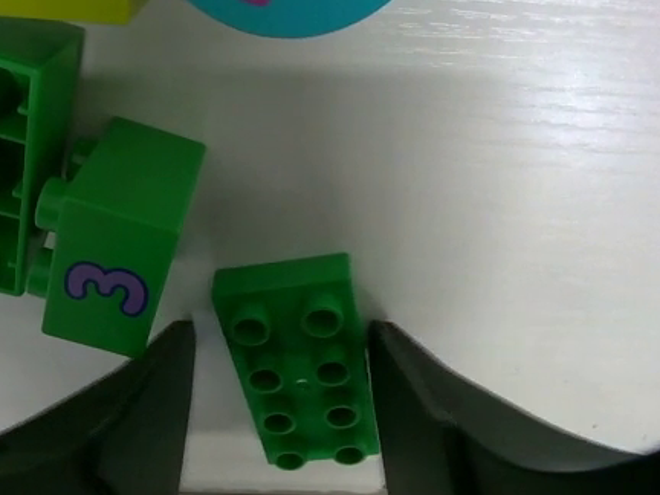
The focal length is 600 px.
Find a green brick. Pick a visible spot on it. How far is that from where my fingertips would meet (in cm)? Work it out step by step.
Where the fingertips would meet: pixel (280, 333), depth ≈ 14.9 cm
Green brick: pixel (289, 315), depth ≈ 13.3 cm
Ahead = object depth − fingertip depth = 13.3 − 14.9 = -1.6 cm
Right of the fingertips ≈ 0.2 cm
Down from the fingertips ≈ -0.6 cm
Total distance = √(ahead² + right² + down²) = √((-1.6)² + 0.2² + (-0.6)²) = 1.7 cm
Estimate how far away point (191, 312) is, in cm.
14.6
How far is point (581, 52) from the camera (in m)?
0.108
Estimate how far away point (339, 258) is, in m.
0.134
